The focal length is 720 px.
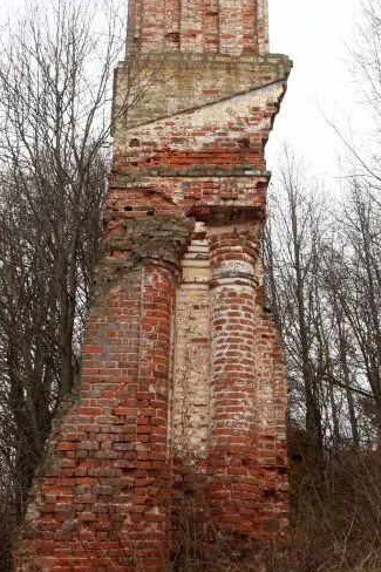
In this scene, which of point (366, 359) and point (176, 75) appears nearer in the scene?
point (176, 75)

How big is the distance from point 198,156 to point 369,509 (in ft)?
12.6

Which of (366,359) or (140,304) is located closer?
(140,304)

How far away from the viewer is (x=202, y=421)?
670 centimetres

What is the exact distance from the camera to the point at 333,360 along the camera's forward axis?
54.9ft

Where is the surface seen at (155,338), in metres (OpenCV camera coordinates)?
(-0.32, 0.47, 6.63)

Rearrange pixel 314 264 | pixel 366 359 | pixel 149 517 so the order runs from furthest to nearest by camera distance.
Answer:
1. pixel 314 264
2. pixel 366 359
3. pixel 149 517

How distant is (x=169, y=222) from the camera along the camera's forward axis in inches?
286

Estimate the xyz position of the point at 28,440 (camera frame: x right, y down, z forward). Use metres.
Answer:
(-2.17, 2.06, 9.74)

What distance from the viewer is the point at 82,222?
35.1 ft

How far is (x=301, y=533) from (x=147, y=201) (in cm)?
352

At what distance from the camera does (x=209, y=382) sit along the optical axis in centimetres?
683

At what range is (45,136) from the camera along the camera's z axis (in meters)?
10.9

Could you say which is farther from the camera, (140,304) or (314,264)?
(314,264)

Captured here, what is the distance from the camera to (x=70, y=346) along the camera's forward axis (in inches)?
380

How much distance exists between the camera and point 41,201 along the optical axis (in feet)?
34.8

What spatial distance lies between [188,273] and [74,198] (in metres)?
4.25

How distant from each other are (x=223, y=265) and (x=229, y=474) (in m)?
2.03

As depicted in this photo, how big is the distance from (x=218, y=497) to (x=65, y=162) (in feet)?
20.2

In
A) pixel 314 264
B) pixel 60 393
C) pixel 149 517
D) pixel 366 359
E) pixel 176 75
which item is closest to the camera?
pixel 149 517

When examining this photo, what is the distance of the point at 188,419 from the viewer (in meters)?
6.68

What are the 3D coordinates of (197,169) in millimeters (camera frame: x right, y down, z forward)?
(73, -1223, 7558)

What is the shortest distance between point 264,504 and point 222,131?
3851 millimetres
